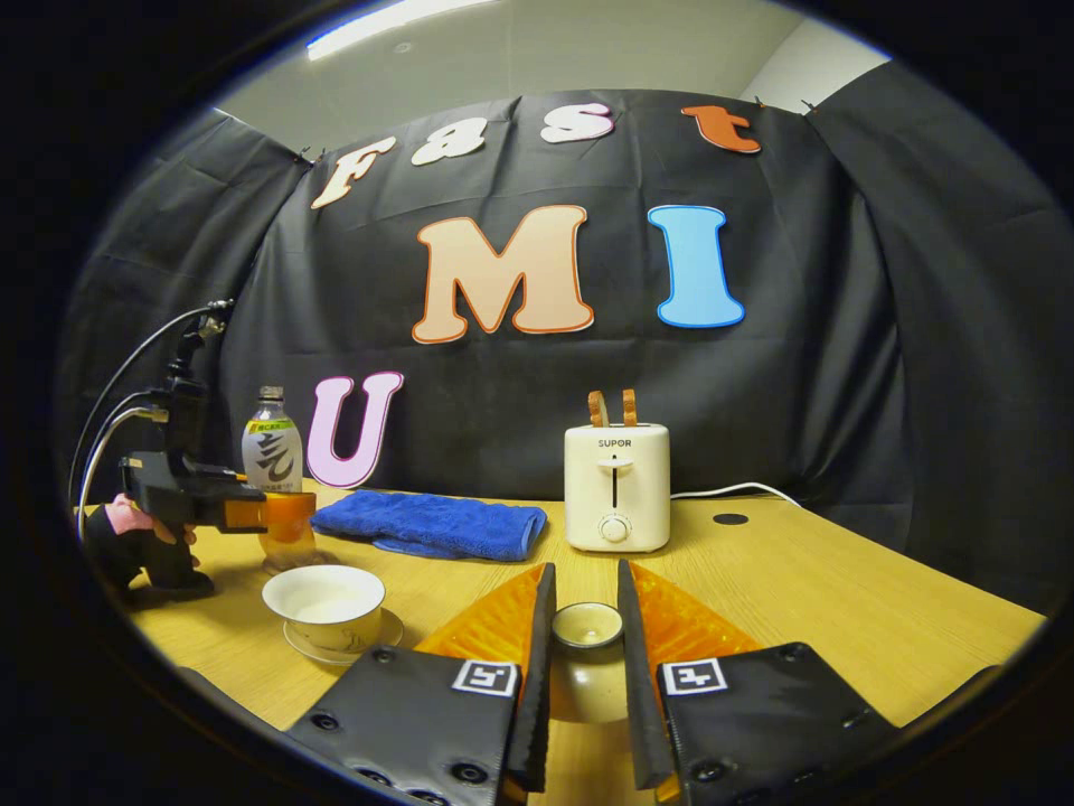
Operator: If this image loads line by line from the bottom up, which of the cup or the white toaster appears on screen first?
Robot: the cup
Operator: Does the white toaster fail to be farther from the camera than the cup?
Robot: no
